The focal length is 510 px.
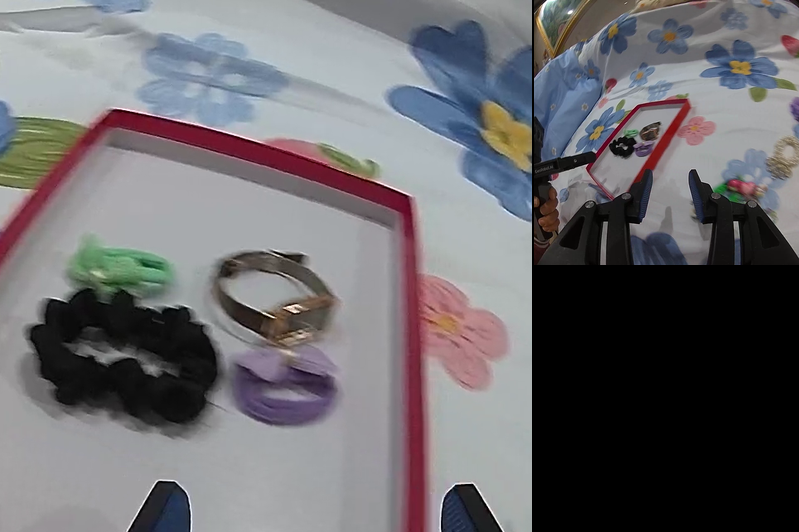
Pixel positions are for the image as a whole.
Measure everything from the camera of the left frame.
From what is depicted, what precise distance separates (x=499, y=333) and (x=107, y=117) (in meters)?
0.294

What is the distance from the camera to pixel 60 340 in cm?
20.0

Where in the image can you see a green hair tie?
(120, 265)

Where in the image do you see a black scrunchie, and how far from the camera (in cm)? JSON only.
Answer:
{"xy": [123, 364], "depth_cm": 20.3}

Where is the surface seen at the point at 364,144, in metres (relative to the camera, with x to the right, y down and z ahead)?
(0.074, -0.096, 0.385)

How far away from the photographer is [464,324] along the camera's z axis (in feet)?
0.993

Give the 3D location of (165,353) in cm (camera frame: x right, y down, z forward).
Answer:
(-4.5, 3.7, 22.0)

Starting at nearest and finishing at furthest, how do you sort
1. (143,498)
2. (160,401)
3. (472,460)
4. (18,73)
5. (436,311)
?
(143,498) < (160,401) < (472,460) < (436,311) < (18,73)

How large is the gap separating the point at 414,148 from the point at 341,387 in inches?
9.48

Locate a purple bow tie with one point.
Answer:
(284, 389)

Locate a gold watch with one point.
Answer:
[276,302]

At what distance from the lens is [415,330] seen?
252 mm

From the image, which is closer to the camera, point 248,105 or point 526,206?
point 248,105

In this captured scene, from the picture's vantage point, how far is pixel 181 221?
296 mm

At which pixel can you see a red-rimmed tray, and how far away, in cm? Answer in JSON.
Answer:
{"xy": [414, 397], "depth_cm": 22.5}

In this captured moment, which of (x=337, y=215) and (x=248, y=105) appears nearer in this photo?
(x=337, y=215)

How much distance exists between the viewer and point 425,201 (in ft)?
1.210

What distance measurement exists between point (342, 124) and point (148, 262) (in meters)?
0.209

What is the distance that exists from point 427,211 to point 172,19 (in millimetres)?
262

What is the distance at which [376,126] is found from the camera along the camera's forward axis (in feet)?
1.331

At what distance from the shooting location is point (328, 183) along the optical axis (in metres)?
0.338

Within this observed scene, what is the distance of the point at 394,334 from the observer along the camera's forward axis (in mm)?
277
